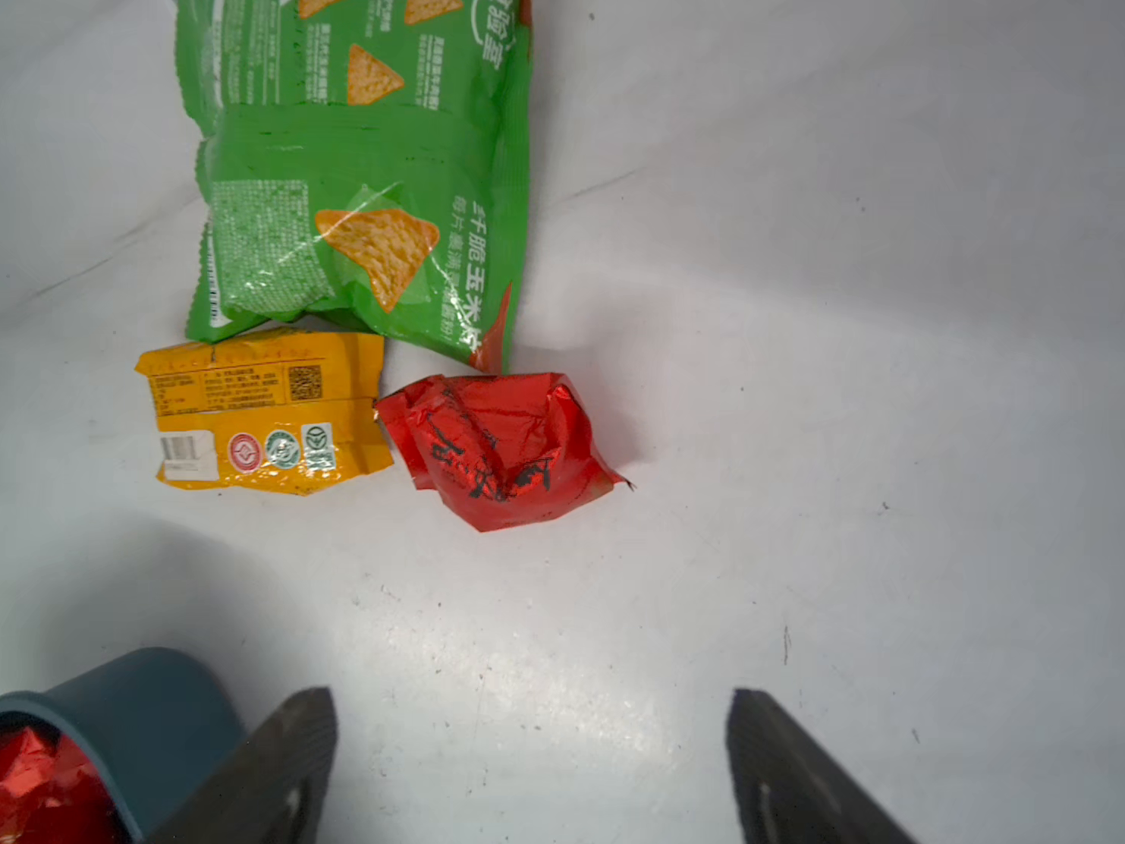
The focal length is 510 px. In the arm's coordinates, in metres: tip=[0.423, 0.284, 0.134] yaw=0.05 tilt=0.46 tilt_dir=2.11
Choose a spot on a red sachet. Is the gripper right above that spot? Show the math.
Red sachet: pixel (501, 445)
Going straight down, the gripper lands at: (602, 548)
Error right in the picture ≈ -0.033 m
Error up in the picture ≈ 0.040 m
Picture right, in the arm's axes = (cos(yaw), sin(yaw)) = (cos(0.05), sin(0.05)) = (0.999, 0.050)
Picture up, in the arm's axes = (-sin(yaw), cos(yaw)) = (-0.050, 0.999)
Move = error right × picture right + error up × picture up = -0.033 × (0.999, 0.050) + 0.040 × (-0.050, 0.999) = (-0.035, 0.038) m
Goal = tip + move = (0.423, 0.284) + (-0.035, 0.038) = (0.388, 0.322) m
Length of the move = √((-0.035)² + 0.038²) = 0.052 m
Lined up (within 0.02 m)? 0.052 ≥ 0.02, so no
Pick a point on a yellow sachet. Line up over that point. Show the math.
Yellow sachet: pixel (271, 414)
Going straight down, the gripper lands at: (602, 548)
Error right in the picture ≈ -0.128 m
Error up in the picture ≈ 0.049 m
Picture right, in the arm's axes = (cos(yaw), sin(yaw)) = (cos(0.05), sin(0.05)) = (0.999, 0.050)
Picture up, in the arm's axes = (-sin(yaw), cos(yaw)) = (-0.050, 0.999)
Move = error right × picture right + error up × picture up = -0.128 × (0.999, 0.050) + 0.049 × (-0.050, 0.999) = (-0.130, 0.043) m
Goal = tip + move = (0.423, 0.284) + (-0.130, 0.043) = (0.293, 0.327) m
Length of the move = √((-0.130)² + 0.043²) = 0.137 m
Lined up to begin with (within 0.02 m)? 0.137 ≥ 0.02, so no
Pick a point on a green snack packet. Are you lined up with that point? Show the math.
Green snack packet: pixel (366, 209)
Going straight down, the gripper lands at: (602, 548)
Error right in the picture ≈ -0.075 m
Error up in the picture ≈ 0.114 m
Picture right, in the arm's axes = (cos(yaw), sin(yaw)) = (cos(0.05), sin(0.05)) = (0.999, 0.050)
Picture up, in the arm's axes = (-sin(yaw), cos(yaw)) = (-0.050, 0.999)
Move = error right × picture right + error up × picture up = -0.075 × (0.999, 0.050) + 0.114 × (-0.050, 0.999) = (-0.081, 0.110) m
Goal = tip + move = (0.423, 0.284) + (-0.081, 0.110) = (0.342, 0.394) m
Length of the move = √((-0.081)² + 0.110²) = 0.137 m
Lined up (within 0.02 m)? 0.137 ≥ 0.02, so no
